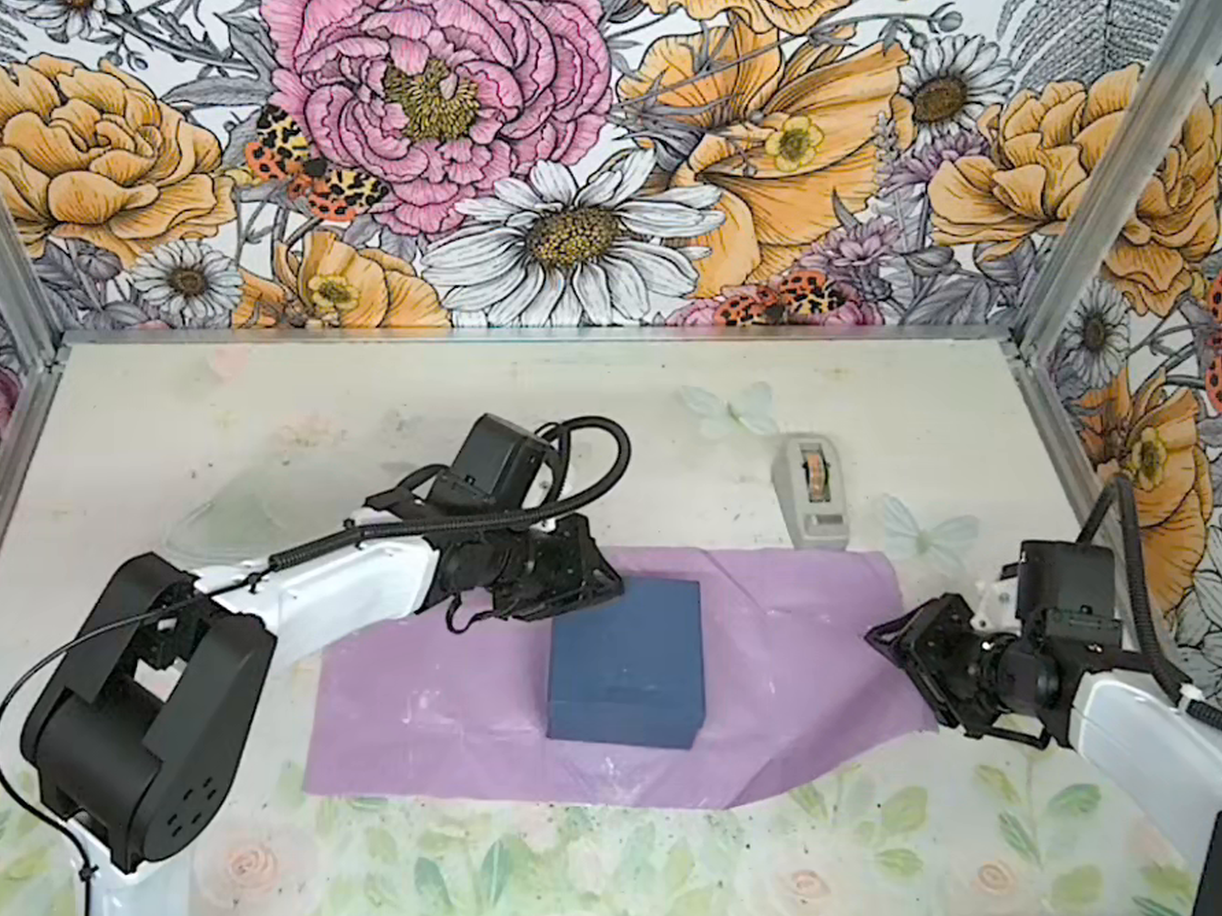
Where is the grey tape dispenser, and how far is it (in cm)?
(808, 465), 106.1 cm
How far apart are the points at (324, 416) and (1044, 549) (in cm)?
72.7
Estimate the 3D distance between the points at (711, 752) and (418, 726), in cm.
25.8
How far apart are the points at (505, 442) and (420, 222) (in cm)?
49.3
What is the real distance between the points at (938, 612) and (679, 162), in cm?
53.9
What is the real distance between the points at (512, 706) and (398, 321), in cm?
53.9
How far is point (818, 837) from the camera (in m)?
0.868
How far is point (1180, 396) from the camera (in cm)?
103.3
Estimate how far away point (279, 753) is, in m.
0.918
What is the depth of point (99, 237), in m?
1.189
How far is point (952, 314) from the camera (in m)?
1.294
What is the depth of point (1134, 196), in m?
1.104
